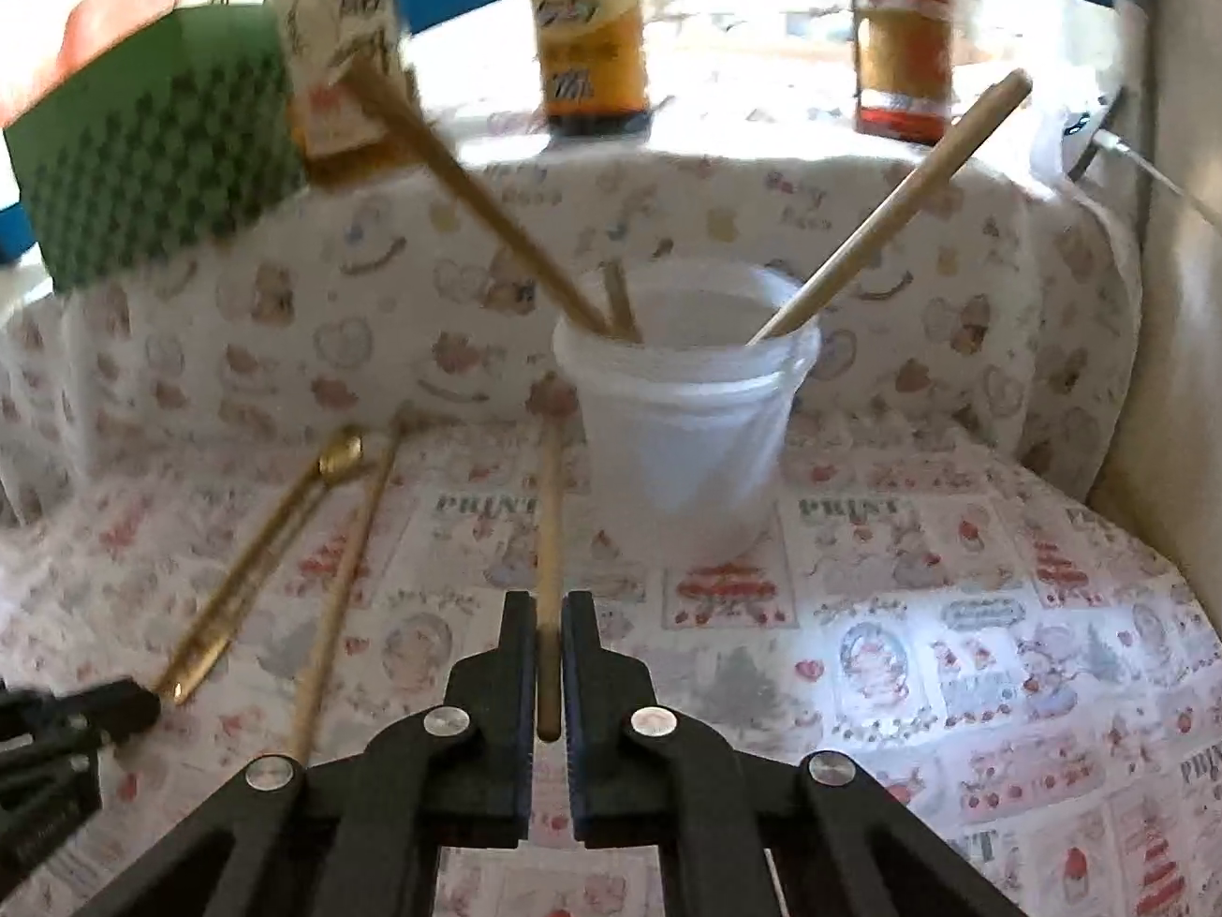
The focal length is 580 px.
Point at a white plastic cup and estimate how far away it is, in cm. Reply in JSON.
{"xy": [684, 437], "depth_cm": 18.5}
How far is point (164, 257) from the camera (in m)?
0.270
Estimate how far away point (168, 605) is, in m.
0.242
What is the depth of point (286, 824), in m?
0.051
